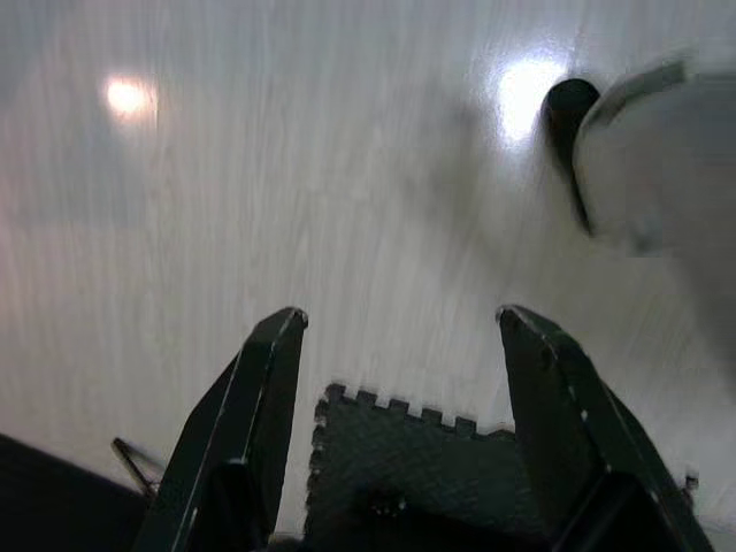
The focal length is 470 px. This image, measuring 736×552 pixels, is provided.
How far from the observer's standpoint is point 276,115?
62.6 centimetres

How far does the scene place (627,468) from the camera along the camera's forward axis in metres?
0.066

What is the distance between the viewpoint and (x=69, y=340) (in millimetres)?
867

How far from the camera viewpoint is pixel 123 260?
0.784 meters

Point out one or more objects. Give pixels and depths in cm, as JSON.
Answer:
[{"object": "floor", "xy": [344, 173], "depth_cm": 64.9}]

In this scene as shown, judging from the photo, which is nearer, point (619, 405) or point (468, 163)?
point (619, 405)

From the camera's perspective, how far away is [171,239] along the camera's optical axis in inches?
29.13

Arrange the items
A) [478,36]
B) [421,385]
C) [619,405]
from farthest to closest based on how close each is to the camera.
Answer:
1. [421,385]
2. [478,36]
3. [619,405]

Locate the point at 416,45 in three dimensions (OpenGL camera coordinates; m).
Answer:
(0.053, 0.278, -0.567)

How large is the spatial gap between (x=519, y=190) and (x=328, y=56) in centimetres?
29.1

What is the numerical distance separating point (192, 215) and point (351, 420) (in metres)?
0.422

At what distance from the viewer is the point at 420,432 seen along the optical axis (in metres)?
0.778

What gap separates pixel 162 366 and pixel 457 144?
61.8 cm

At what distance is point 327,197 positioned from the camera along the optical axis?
0.667 m

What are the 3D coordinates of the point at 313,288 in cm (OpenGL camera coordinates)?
(-8.9, -1.9, -70.5)

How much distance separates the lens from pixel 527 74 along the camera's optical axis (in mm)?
548

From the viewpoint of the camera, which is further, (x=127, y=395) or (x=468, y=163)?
(x=127, y=395)
